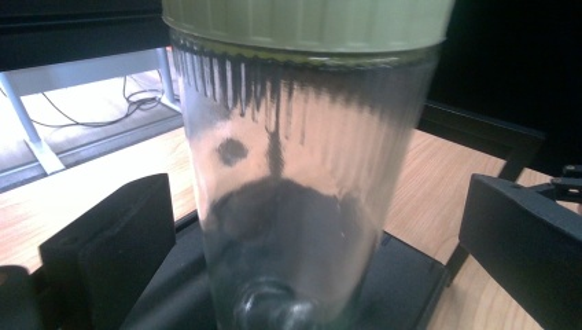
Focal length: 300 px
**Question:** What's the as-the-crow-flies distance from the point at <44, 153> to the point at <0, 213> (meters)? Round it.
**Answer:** They're about 1.53 m apart.

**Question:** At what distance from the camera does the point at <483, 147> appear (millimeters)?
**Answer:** It's about 181 mm away.

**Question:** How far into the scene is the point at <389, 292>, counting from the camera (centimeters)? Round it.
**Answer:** The point at <389, 292> sits about 22 cm away.

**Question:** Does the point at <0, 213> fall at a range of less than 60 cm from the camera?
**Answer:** yes

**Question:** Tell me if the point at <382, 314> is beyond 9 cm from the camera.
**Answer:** yes

